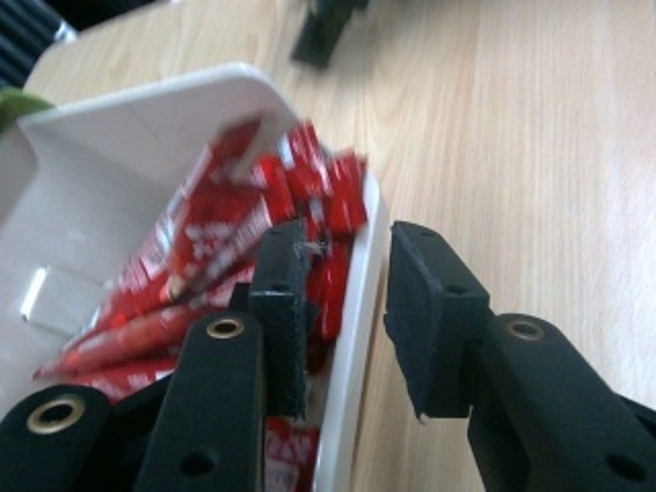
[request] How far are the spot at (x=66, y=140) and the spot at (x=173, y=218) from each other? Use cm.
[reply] They're about 7.1 cm apart.
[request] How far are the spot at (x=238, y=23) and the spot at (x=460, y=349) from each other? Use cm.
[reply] They're about 36.4 cm apart.
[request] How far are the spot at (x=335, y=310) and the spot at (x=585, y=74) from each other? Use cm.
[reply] They're about 16.8 cm apart.
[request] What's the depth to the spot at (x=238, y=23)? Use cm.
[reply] Its depth is about 36.3 cm.
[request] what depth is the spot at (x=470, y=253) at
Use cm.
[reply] The camera is 19.9 cm from the spot at (x=470, y=253).
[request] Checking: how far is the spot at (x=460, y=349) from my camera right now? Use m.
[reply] It's 0.075 m away.
